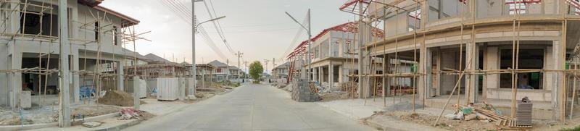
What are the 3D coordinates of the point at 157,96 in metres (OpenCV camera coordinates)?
(-8.82, 2.08, 22.66)

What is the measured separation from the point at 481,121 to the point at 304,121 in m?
5.79

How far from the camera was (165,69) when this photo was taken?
1378 inches

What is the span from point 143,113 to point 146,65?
72.5 feet

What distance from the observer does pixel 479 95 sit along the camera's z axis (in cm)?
1806

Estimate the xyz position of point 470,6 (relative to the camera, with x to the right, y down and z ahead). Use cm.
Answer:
(812, -268, 1531)

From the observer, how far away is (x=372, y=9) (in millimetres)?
23469

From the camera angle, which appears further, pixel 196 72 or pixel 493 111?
pixel 196 72

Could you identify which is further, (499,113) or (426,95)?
(426,95)

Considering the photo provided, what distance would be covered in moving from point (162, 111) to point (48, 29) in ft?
36.1

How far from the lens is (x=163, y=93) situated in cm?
2228

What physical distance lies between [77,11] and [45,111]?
22.8 ft

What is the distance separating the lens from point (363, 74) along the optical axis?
2255cm

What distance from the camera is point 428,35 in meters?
16.9

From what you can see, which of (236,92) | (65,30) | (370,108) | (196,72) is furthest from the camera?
(196,72)

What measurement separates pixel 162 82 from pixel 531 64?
21599mm

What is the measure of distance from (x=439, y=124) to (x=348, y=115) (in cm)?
425

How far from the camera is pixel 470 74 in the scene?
40.7 feet

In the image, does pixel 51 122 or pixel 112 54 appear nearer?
pixel 51 122

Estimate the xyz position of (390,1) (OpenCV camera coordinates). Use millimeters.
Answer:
(6473, -4113, 21906)

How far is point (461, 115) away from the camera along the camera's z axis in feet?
36.8

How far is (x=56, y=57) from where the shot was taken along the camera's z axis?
18516mm

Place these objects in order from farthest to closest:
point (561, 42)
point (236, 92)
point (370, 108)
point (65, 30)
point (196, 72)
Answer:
point (196, 72) > point (236, 92) > point (370, 108) > point (561, 42) > point (65, 30)
